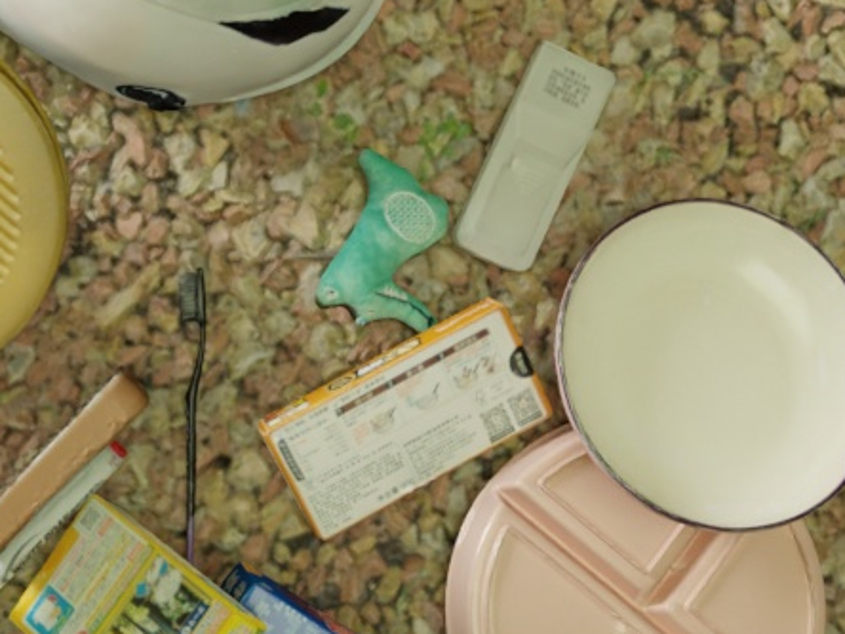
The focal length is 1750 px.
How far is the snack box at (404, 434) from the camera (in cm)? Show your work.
Opposite edges: (286, 484), (527, 354)
Physical span: about 15.5 cm
Span in the image = sqrt((527 - 286)^2 + (484 - 354)^2) = 274 px
Depth = focal length * physical span / span in the image = 1750 * 15.5 / 274 = 99.0 cm
